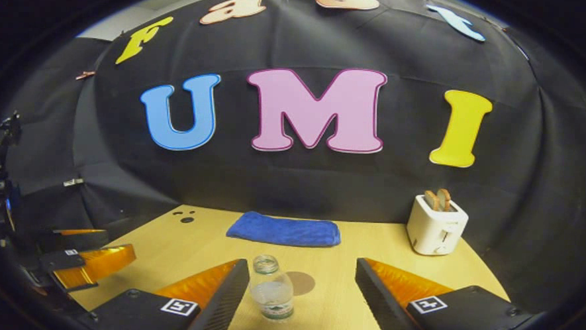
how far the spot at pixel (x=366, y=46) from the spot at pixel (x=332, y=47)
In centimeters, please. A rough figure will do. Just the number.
9
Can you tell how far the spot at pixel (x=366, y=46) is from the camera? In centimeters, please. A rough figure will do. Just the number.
46
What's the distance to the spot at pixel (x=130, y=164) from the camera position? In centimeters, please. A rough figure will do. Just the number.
62
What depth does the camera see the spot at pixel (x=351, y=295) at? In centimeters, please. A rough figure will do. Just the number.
38
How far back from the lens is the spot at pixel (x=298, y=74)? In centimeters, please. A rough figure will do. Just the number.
52
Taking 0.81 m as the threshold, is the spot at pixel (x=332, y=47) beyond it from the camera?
No
